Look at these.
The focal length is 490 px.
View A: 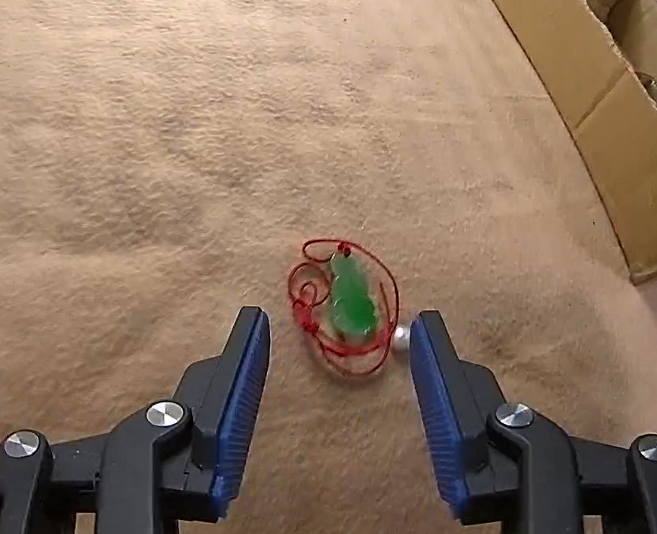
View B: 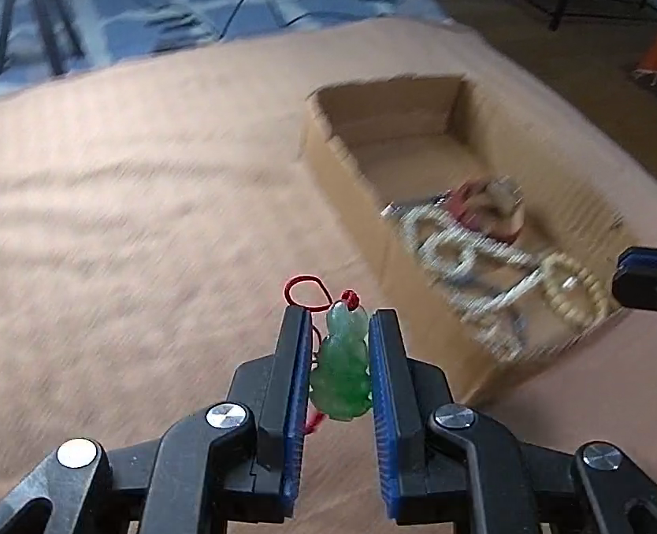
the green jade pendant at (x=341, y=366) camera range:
12.1 cm
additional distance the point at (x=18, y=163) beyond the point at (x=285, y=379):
26.0 cm
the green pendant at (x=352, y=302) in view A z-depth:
17.3 cm
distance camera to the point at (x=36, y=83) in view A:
16.3 cm
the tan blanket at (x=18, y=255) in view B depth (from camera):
30.2 cm
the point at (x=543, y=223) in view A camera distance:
22.4 cm
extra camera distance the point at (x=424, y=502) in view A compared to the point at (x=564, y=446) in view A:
8.2 cm
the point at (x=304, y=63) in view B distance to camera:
50.5 cm
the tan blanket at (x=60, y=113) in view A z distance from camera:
16.2 cm
